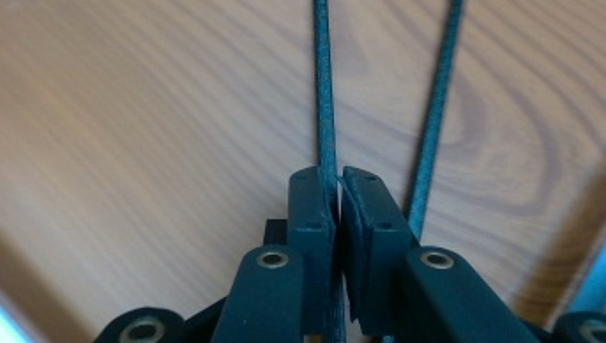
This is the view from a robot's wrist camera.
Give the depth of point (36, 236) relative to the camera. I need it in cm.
Roughly 10 centimetres from the viewpoint.

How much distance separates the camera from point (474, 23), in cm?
The depth is 15 centimetres.

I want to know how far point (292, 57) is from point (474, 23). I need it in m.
Best guess: 0.07 metres.

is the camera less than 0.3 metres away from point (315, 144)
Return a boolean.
true

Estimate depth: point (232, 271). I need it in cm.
11 centimetres, roughly.

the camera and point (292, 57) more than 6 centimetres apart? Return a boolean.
true

